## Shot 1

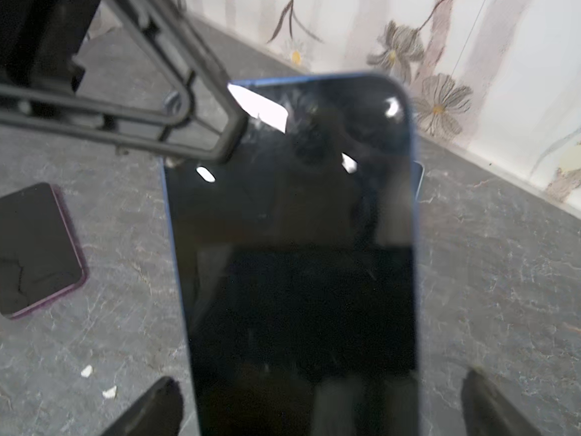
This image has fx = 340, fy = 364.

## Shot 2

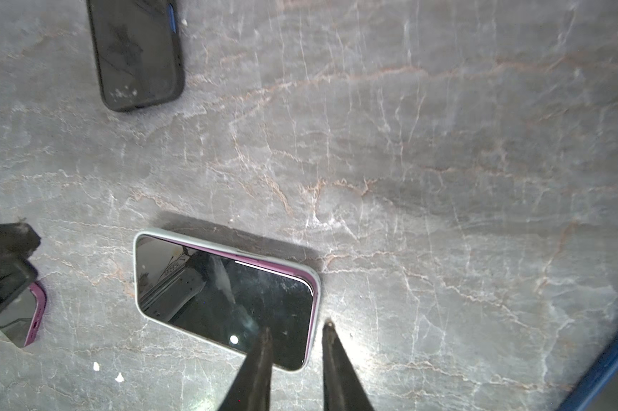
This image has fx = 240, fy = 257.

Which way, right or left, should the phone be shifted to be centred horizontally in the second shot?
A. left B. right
B. right
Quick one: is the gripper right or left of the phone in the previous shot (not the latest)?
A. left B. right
B. right
